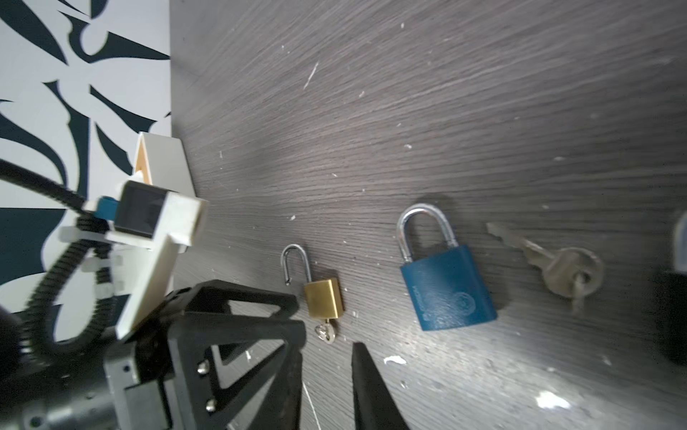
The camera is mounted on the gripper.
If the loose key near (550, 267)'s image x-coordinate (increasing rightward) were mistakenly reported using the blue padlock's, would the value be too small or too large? Too small
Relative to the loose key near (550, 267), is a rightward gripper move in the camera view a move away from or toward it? Toward
